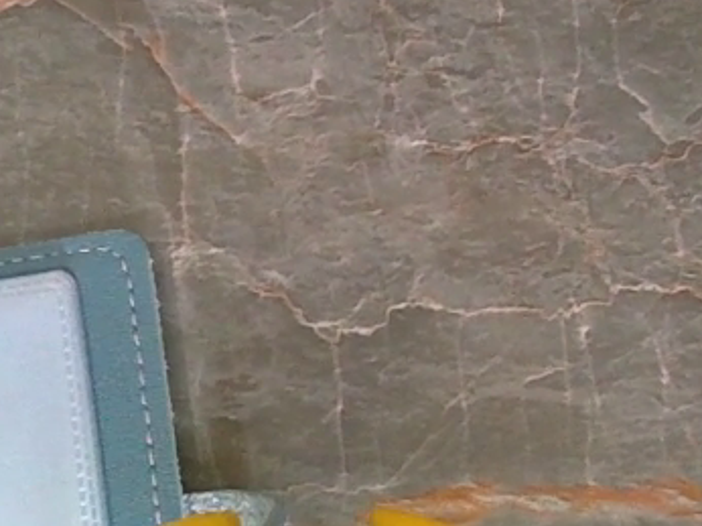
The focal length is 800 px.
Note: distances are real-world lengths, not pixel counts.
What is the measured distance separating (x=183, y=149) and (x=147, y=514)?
0.057 metres

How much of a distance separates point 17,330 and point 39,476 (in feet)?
0.075

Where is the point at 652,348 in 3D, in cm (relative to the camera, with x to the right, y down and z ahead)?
(4.6, 1.3, 12.5)

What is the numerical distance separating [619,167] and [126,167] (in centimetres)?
7.9

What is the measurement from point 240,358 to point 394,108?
0.153 ft

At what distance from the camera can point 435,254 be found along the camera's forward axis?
126 mm

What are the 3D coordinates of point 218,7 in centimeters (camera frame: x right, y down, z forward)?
(-2.2, -4.2, 12.8)

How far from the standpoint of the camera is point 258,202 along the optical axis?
126mm

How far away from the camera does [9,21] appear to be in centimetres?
12.7

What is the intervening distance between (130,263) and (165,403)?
0.074 feet

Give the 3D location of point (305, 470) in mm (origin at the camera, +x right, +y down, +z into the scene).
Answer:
(-7, 32, 123)

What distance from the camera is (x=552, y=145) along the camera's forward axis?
0.127 meters

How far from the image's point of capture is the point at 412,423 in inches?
4.88

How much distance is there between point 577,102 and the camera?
12.8 centimetres

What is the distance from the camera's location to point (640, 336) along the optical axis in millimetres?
126

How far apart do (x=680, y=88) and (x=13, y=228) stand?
10.9 cm

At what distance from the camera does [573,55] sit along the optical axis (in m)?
0.129

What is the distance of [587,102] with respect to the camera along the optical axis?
128 mm
